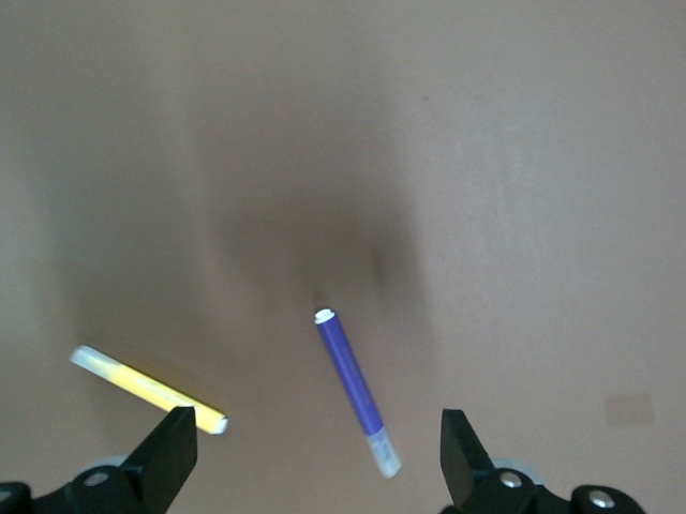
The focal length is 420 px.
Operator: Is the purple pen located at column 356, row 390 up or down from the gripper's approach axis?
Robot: down
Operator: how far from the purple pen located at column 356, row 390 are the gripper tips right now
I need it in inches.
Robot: 5.6in
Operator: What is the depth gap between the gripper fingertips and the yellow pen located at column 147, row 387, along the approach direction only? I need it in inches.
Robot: 6.1in
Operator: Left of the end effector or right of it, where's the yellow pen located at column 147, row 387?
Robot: left
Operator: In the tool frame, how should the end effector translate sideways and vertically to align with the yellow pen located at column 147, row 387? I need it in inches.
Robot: 5.7in to the left and 1.9in down
